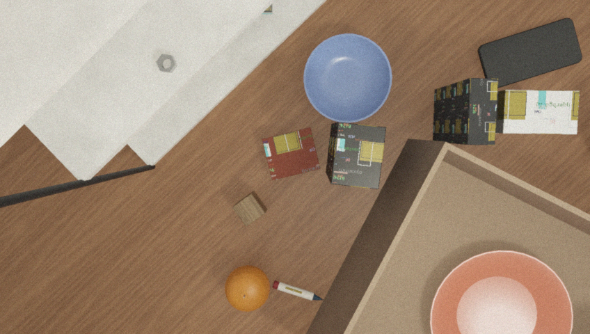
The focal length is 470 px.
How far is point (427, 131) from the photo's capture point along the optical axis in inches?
31.70

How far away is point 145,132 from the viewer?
31.56 inches

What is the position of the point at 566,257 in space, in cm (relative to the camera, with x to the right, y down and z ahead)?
(46.7, 15.5, 81.3)

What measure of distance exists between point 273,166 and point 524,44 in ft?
1.515

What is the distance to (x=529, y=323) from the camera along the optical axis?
2.688ft

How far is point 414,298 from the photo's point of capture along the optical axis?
2.707ft

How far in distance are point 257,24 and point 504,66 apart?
41.7 centimetres

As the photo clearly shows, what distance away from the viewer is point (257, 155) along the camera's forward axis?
0.816 meters

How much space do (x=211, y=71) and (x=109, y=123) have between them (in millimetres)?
271

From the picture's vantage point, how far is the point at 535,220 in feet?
2.655

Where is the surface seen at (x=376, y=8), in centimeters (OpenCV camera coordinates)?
(13.7, -26.5, 79.2)

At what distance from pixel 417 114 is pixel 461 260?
26.4cm

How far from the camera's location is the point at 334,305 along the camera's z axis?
0.736m

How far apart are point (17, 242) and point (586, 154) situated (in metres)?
0.999

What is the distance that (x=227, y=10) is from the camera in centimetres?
54.2

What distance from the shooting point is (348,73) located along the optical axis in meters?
0.797

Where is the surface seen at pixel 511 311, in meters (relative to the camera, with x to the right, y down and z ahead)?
(0.374, 0.250, 0.818)

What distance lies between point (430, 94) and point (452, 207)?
19.5 cm
